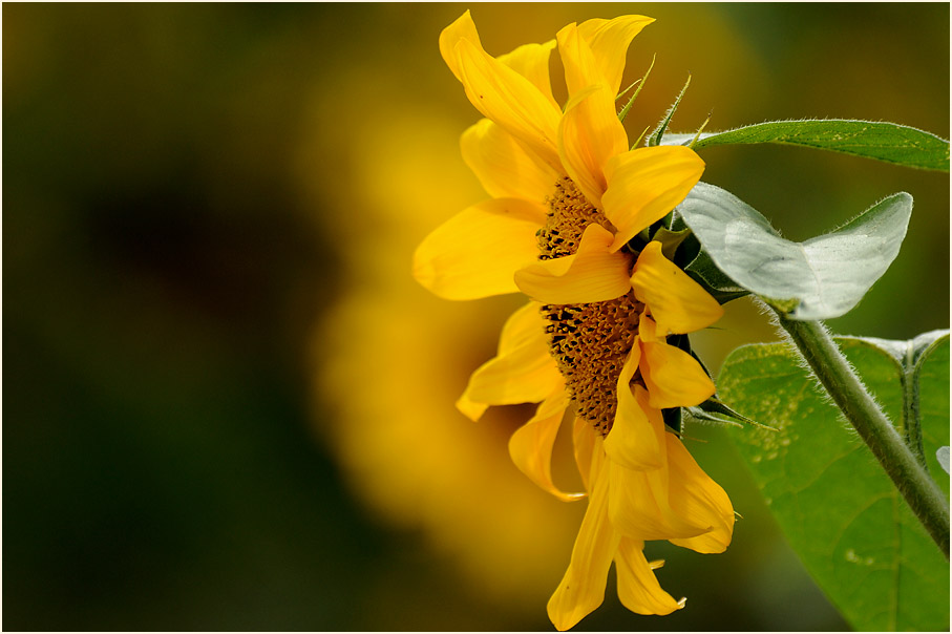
Measure longest side of the pollen-covered disc floret.
Options: 7 cm | 1 cm | 3 cm | 2 cm
7 cm
How far from the camera would you say the drooping petal at column 648, row 493 is?
Options: 11 cm | 35 cm | 20 cm
35 cm
Which one is deeper in the image, the yellow petal at column 509, row 101 or the green leaf at column 791, row 262?
Options: the yellow petal | the green leaf
the yellow petal
is the drooping petal at column 648, row 493 thinner than 3 cm across
Options: Yes | No
Yes
